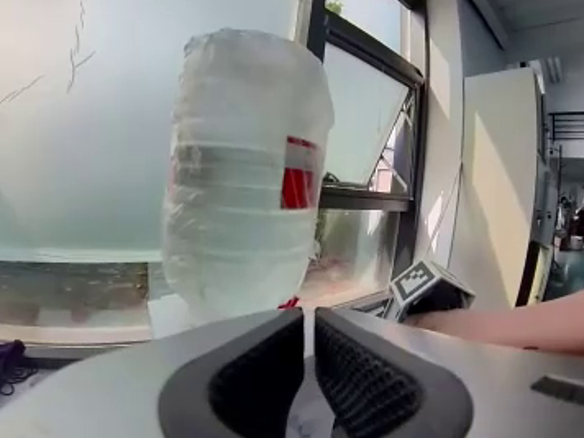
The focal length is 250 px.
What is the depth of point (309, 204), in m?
0.374
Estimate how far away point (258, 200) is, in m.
0.314
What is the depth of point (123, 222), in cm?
72.4
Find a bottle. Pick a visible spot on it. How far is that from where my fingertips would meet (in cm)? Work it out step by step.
Where the fingertips would meet: pixel (325, 299), depth ≈ 11.0 cm
Bottle: pixel (248, 174), depth ≈ 30.8 cm
Forward = object depth - fingertip depth = 30.8 - 11.0 = 19.8 cm
Right of the fingertips ≈ -8.4 cm
Down from the fingertips ≈ -6.7 cm
Total distance = √(forward² + right² + down²) = √(19.8² + (-8.4)² + (-6.7)²) = 22.5 cm
